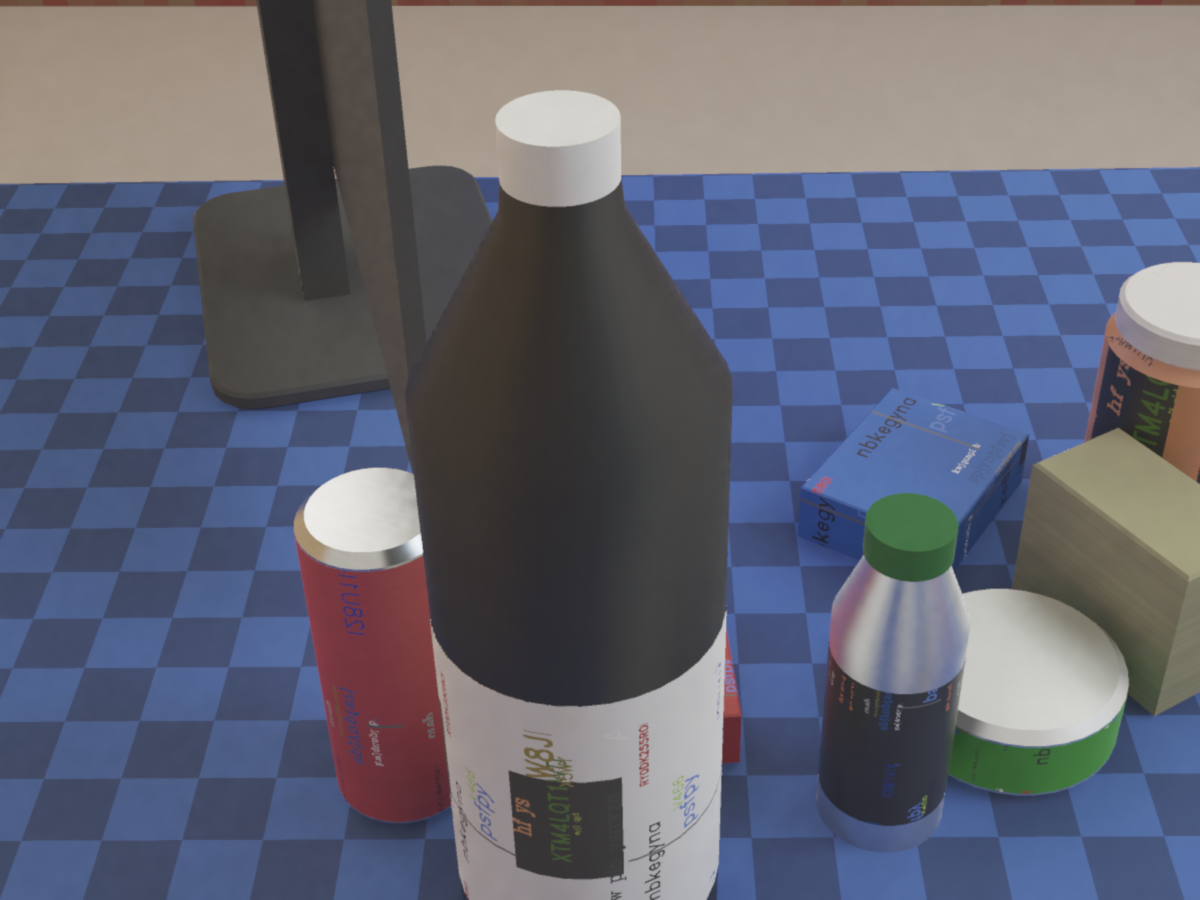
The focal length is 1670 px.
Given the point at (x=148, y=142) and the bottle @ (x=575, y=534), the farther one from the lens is the point at (x=148, y=142).
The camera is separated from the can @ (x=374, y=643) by 56.6 centimeters.
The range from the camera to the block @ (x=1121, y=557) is 64.5 centimeters.
